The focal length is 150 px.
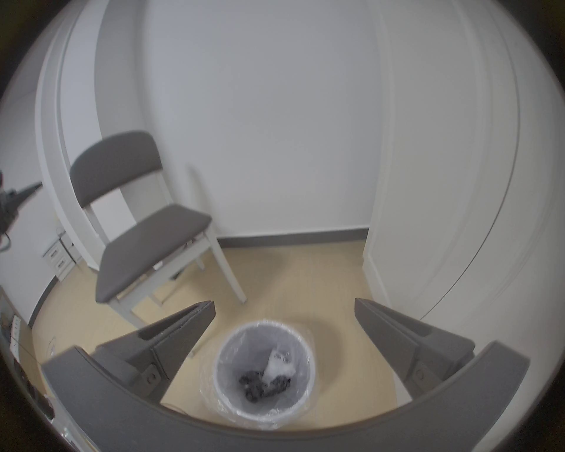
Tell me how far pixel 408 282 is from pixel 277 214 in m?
0.65

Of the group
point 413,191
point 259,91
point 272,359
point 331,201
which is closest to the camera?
point 413,191

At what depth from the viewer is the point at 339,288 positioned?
647 millimetres

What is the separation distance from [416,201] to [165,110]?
1.05 meters

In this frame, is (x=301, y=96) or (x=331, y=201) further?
(x=331, y=201)

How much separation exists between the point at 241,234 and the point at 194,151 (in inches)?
20.93

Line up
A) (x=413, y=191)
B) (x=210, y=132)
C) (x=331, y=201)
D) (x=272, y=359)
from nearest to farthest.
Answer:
(x=413, y=191)
(x=272, y=359)
(x=210, y=132)
(x=331, y=201)

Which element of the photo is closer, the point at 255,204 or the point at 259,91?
the point at 259,91

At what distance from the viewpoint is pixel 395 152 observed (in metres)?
0.33

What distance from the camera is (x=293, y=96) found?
1.612 ft

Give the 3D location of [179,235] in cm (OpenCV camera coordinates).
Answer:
(-27.2, 2.3, 35.3)

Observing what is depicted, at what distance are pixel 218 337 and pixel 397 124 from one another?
0.94 m

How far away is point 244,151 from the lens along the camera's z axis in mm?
638

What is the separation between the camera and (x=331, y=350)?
437 millimetres

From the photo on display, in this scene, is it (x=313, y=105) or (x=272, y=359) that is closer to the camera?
(x=272, y=359)

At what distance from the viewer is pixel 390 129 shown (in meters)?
0.33

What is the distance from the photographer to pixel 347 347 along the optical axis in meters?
0.44

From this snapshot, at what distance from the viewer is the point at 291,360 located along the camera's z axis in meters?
0.36

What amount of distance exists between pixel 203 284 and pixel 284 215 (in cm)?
59.3

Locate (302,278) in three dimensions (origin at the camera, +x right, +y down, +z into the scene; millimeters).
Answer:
(96, 257, 728)

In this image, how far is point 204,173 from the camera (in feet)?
2.31

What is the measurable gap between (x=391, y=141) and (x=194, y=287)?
1.06m

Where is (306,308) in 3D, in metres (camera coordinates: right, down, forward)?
(0.100, 0.347, 0.596)
